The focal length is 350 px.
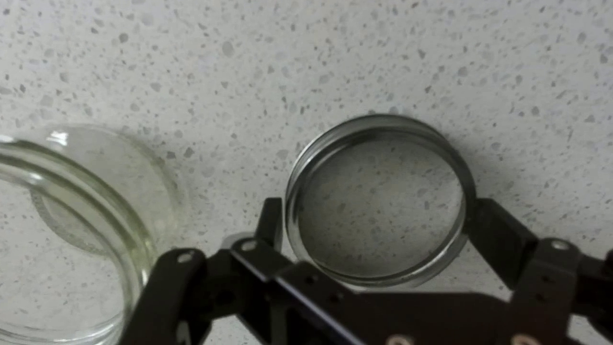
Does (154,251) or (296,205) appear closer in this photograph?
(154,251)

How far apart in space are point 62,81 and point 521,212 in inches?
8.67

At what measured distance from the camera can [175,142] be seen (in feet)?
0.519

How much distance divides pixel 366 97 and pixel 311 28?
0.037m

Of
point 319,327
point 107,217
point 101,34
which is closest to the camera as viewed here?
point 319,327

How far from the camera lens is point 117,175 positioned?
0.527ft

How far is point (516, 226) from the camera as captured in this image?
0.128 metres

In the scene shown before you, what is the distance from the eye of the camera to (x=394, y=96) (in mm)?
154

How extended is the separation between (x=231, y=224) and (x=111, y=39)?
0.095 meters

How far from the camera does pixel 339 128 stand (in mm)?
155

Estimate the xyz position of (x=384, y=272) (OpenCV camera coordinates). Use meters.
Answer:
(0.041, 0.053, 0.189)

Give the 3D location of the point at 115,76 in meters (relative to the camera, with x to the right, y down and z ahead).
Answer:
(-0.081, -0.040, 0.146)

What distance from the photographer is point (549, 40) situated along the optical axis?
0.147m

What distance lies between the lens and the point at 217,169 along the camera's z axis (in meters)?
0.164

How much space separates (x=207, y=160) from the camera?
6.38 inches

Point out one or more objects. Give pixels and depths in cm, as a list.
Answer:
- mason jar lid (383,122): 15.2 cm

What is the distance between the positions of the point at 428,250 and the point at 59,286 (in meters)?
0.195

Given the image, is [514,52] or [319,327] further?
[514,52]
